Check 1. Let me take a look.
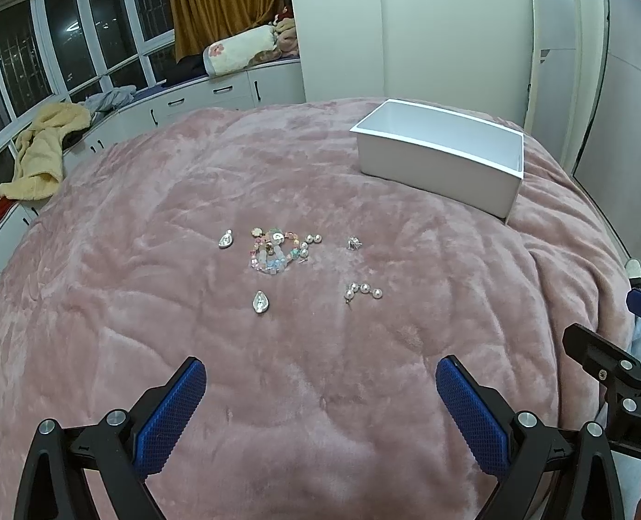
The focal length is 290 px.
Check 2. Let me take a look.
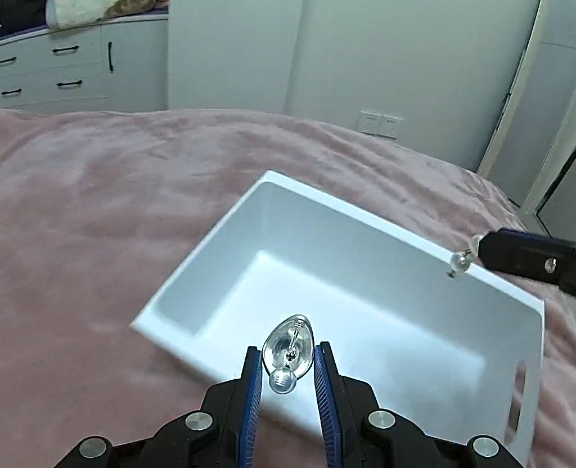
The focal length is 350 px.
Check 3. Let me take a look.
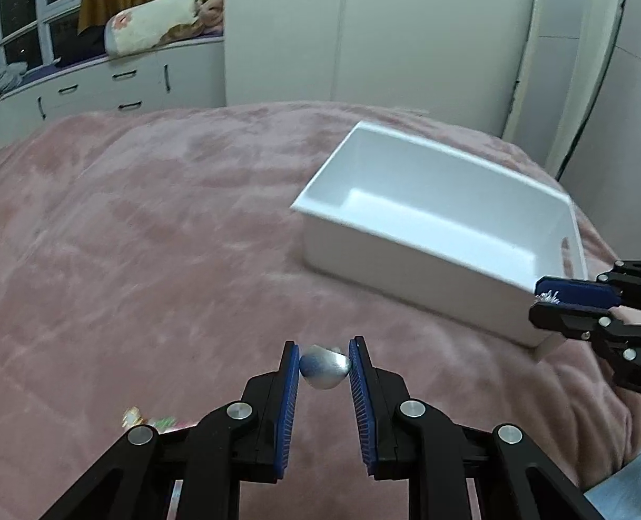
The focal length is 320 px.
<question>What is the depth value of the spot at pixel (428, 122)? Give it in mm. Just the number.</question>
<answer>606</answer>
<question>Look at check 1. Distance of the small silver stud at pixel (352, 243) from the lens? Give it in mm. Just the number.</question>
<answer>396</answer>
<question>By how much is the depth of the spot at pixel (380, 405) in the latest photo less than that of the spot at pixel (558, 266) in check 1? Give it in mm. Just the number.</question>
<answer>220</answer>
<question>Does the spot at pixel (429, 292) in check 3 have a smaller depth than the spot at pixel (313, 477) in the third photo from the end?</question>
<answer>no</answer>
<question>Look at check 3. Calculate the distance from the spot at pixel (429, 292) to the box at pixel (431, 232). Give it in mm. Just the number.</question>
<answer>127</answer>
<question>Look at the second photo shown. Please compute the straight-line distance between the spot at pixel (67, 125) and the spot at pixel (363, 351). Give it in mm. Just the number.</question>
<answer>582</answer>
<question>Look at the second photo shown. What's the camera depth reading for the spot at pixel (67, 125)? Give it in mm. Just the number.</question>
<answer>497</answer>
